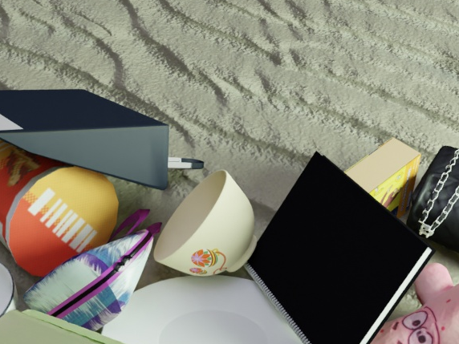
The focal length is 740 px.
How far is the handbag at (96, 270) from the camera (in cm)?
74.3
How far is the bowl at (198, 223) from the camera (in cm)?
78.1
